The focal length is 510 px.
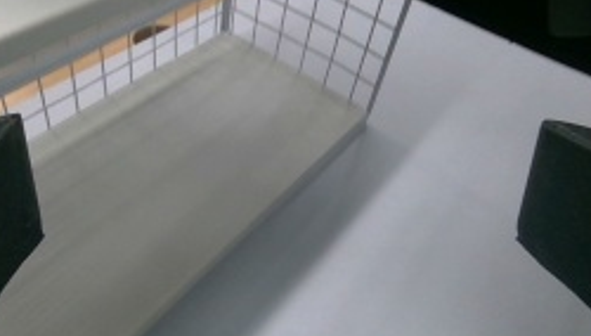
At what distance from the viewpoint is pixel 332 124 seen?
0.396 m

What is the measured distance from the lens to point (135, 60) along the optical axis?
391mm

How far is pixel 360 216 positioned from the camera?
358mm

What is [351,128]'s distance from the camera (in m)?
0.396

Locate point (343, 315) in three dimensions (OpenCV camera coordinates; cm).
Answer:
(2.7, 8.6, 30.6)

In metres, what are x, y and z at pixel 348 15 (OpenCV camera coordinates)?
(0.054, -0.160, 0.541)

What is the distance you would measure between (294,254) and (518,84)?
306 mm

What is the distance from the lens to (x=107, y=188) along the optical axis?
1.041 ft

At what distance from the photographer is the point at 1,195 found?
0.078m

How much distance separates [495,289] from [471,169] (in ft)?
0.349

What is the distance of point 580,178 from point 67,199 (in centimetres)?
28.8

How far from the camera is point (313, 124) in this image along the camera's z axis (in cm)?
39.2

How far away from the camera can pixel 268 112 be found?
39.2 cm

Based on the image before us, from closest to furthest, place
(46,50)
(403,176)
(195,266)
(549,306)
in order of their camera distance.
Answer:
(46,50), (195,266), (549,306), (403,176)

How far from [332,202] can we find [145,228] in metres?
0.130

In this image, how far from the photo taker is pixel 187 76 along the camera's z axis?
15.96 inches

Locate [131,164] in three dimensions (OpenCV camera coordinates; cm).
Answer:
(-11.0, -0.2, 33.4)

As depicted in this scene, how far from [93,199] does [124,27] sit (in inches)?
7.68

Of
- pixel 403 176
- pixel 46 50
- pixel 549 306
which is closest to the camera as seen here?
pixel 46 50

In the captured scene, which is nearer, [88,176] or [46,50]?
[46,50]

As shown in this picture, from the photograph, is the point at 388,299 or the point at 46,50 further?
the point at 388,299

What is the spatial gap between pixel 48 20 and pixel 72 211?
0.680 feet

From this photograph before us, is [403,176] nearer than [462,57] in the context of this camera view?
Yes
